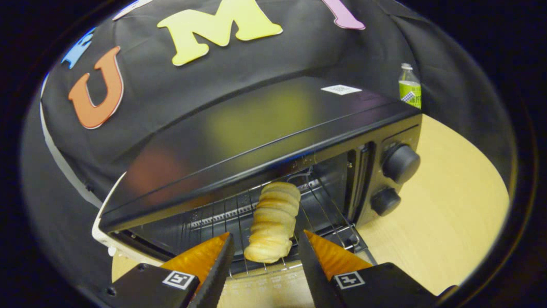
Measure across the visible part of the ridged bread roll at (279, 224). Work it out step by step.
Physical span ≈ 4.2 cm
Edge pixels: (252, 217), (295, 228)
Span in pixels = √((295 − 252)² + (228 − 217)²) = 44 px
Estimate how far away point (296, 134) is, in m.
0.09
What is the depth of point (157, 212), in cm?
8.6
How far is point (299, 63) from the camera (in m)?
0.39
